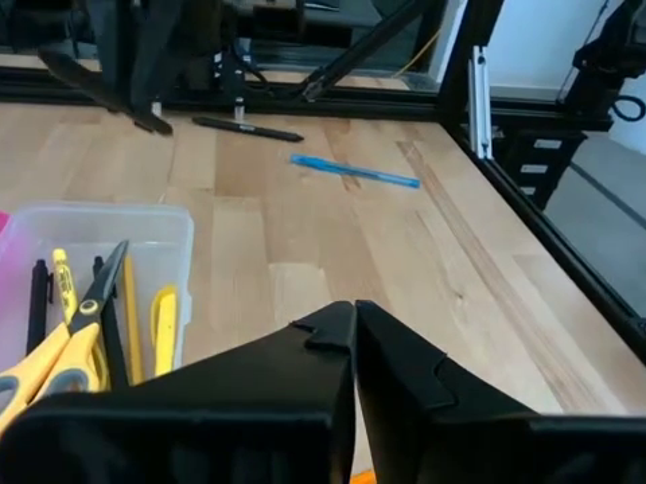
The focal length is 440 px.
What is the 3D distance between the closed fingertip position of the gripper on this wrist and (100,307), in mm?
230

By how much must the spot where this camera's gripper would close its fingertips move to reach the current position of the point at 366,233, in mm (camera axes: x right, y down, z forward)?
(37, -28, 310)

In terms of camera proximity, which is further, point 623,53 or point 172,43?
point 623,53

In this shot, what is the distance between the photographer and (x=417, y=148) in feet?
1.90

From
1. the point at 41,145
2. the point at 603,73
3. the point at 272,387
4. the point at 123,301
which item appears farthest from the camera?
the point at 603,73

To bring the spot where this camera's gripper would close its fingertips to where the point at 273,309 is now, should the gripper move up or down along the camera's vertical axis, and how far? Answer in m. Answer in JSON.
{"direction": "down", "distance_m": 0.031}

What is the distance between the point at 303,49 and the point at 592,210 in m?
1.93

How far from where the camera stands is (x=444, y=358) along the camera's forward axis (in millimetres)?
76

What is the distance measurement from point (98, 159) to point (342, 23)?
0.56 metres

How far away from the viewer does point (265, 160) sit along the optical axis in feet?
1.64

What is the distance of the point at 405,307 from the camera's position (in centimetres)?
35.2

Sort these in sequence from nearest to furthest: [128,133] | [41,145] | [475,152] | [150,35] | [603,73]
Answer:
[150,35], [41,145], [128,133], [475,152], [603,73]

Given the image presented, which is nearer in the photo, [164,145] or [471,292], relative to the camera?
[471,292]

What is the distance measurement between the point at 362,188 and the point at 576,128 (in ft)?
1.41

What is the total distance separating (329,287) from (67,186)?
273 mm

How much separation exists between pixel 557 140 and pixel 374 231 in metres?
0.44

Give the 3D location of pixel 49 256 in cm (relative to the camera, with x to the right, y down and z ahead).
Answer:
(-21.4, 1.1, 32.7)

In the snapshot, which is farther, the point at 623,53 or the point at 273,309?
the point at 623,53

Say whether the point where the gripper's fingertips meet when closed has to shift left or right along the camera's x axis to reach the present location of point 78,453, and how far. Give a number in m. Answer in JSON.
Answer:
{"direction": "left", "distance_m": 0.025}

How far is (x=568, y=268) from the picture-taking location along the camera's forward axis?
0.43m

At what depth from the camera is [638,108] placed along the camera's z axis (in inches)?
29.74

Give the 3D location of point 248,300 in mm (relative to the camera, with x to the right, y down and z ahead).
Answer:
(-58, 45, 331)

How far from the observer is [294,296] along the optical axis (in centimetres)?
34.2

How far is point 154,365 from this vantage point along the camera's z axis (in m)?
0.27

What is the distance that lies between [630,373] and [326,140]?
39.2 centimetres

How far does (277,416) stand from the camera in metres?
0.04

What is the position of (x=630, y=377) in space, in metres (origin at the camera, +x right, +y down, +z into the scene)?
(0.227, 0.100, 0.331)
